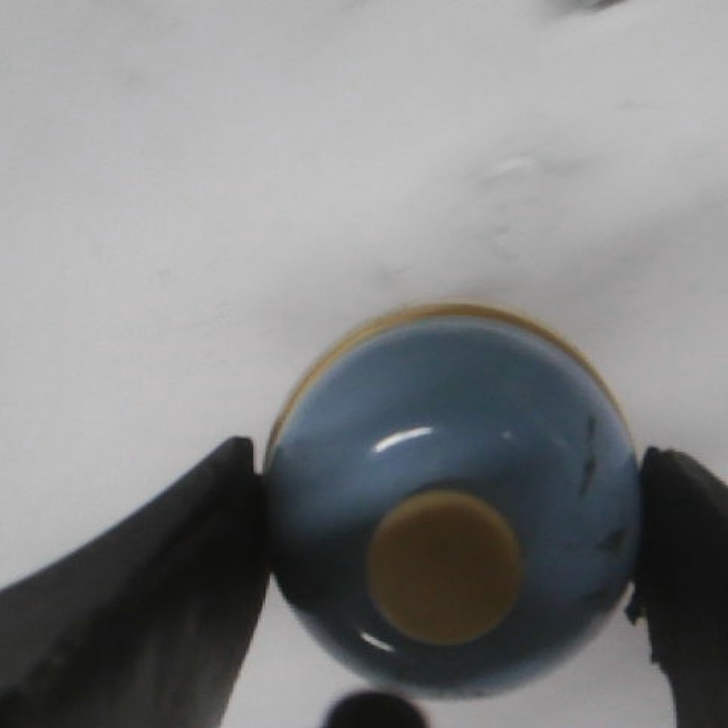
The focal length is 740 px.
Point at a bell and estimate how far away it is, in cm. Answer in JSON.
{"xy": [452, 522], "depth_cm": 9.4}
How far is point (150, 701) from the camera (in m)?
0.08
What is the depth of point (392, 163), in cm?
19.2
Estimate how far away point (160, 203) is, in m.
0.19
